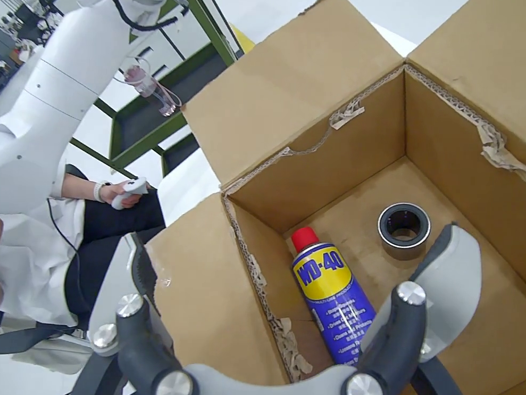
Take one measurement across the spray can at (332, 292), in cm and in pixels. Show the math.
True span ≈ 6.4 cm
Endpoints: (306, 305), (357, 281)
Apparent span = √((357 − 306)² + (305 − 281)²) = 56 px
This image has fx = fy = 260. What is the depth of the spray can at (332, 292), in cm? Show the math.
Depth = focal length × true span ÷ apparent span = 260 × 6.4 ÷ 56 = 29.7 cm
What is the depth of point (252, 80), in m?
0.279
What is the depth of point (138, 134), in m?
0.984
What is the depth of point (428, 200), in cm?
33.2
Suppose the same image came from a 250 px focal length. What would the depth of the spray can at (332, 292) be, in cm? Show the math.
Depth = focal length × true span ÷ apparent span = 250 × 6.4 ÷ 56 = 28.6 cm
